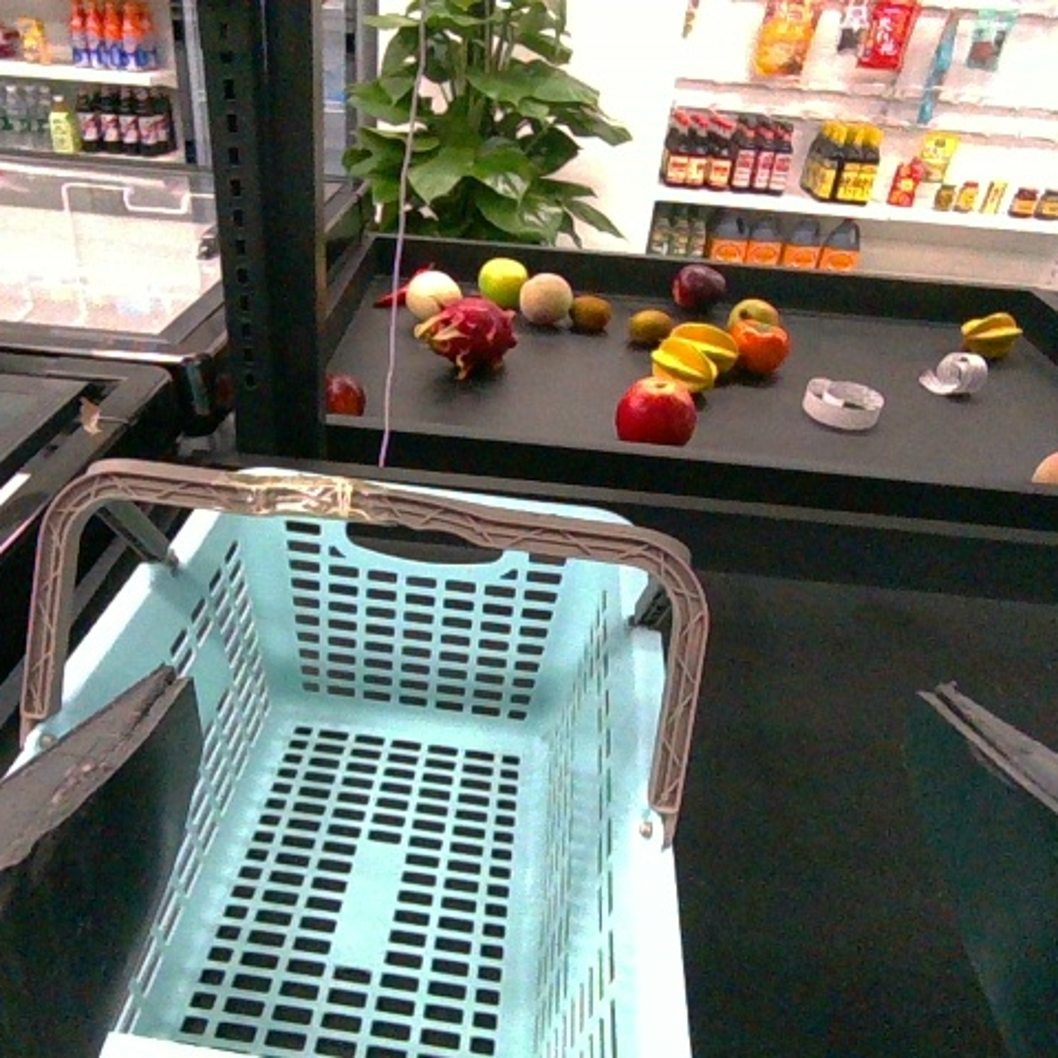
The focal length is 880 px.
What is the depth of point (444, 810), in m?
0.625
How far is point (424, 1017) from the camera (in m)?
0.504
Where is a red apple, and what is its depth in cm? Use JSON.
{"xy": [655, 413], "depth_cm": 107.7}
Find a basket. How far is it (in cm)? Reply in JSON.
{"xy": [426, 865], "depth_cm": 58.5}
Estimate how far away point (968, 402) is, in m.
1.316
